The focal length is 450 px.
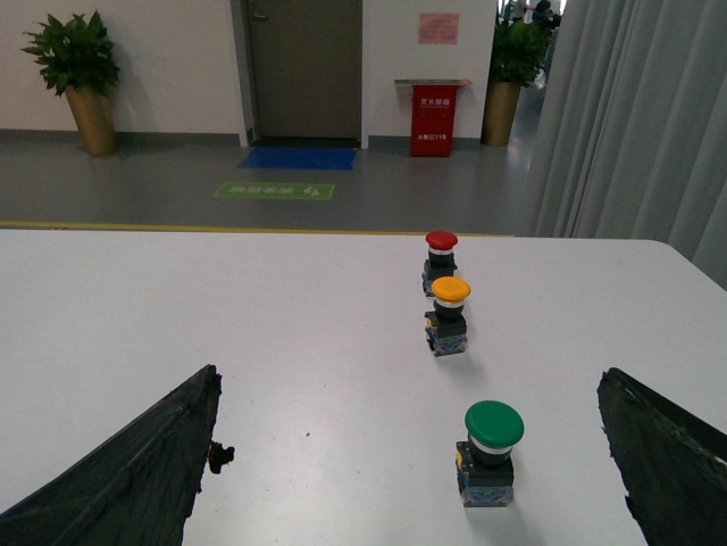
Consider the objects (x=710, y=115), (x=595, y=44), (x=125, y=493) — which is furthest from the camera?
(x=595, y=44)

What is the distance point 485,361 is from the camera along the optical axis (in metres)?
0.45

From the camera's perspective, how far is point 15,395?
16.32 inches

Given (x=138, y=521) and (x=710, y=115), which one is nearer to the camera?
(x=138, y=521)

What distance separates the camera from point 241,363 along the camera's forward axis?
0.45m

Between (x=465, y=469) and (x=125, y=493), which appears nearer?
(x=125, y=493)

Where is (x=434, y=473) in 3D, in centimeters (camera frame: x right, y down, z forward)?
(5.2, 14.7, 33.9)

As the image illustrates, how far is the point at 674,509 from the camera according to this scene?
0.08 meters

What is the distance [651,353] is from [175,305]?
53.1 centimetres

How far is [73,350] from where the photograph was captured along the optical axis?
0.47 metres

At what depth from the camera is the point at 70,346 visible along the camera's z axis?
1.562ft

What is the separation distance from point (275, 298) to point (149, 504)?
1.585 ft

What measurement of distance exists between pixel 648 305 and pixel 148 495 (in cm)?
60.2

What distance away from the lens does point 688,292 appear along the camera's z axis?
0.57 metres

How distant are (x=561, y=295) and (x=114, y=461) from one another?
1.856ft

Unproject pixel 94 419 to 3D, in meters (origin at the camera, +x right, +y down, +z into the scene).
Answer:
(-0.234, 0.121, 0.388)

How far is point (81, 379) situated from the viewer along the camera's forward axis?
1.416 feet

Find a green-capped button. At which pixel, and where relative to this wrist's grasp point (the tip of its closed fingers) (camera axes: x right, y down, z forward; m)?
[490, 453], offset (0.072, 0.089, 0.187)
